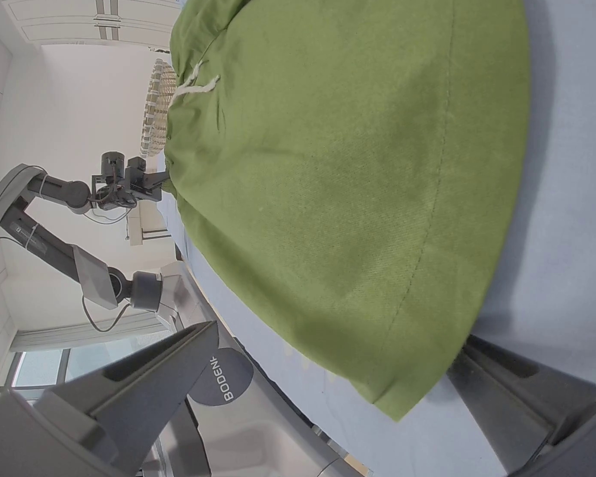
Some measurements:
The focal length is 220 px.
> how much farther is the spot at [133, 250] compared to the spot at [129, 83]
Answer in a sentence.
Relative to the spot at [129, 83], the spot at [133, 250] is further back by 3.7 ft.
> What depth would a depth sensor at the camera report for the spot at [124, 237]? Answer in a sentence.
The spot at [124, 237] is at a depth of 8.8 ft.
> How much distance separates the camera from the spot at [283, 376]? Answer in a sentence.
The distance from the camera to the spot at [283, 376] is 0.6 ft.
